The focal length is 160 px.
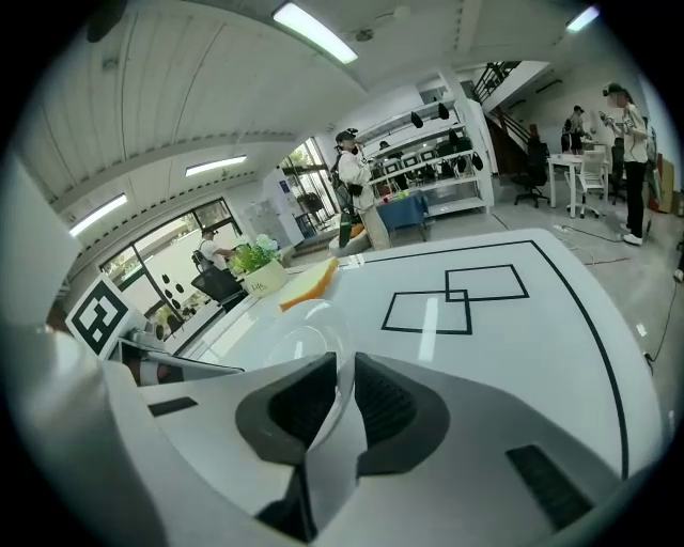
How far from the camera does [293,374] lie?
0.077 metres

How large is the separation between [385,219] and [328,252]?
174.0cm

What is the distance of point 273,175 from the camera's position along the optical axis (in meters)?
4.508

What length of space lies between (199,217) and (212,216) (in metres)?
0.336

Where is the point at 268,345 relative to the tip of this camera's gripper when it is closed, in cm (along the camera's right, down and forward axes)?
(-7.6, 2.4, 5.2)

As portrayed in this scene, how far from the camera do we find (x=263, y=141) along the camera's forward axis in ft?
7.898

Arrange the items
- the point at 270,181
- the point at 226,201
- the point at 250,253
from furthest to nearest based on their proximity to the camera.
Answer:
the point at 270,181
the point at 226,201
the point at 250,253

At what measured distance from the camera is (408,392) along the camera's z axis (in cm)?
6.9

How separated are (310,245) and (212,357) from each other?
4318 mm

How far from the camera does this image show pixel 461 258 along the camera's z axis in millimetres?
223

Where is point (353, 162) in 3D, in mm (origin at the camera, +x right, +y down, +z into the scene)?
(73, -1038, 1309)

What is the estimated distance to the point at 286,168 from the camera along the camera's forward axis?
189.33 inches

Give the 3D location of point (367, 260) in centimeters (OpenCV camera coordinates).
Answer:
(4.9, -3.4, 35.9)

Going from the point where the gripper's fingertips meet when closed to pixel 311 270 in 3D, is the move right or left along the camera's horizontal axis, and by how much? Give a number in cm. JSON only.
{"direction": "left", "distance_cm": 6.7}

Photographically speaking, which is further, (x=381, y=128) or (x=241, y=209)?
(x=241, y=209)

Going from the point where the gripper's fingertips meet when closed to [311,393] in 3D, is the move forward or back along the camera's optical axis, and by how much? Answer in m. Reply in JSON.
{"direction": "back", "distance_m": 0.027}

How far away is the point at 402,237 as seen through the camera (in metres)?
2.542

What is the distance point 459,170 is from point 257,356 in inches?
116.84

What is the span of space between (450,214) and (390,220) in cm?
152.6

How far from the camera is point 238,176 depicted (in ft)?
11.762

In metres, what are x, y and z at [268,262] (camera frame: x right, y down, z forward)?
(-0.221, -0.038, 0.439)

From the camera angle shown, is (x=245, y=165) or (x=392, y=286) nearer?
(x=392, y=286)

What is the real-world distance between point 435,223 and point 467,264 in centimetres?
279.7

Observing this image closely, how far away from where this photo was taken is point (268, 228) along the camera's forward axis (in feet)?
13.251

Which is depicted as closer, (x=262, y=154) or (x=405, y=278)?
(x=405, y=278)

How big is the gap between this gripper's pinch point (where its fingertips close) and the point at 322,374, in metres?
0.021

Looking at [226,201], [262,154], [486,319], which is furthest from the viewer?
[226,201]
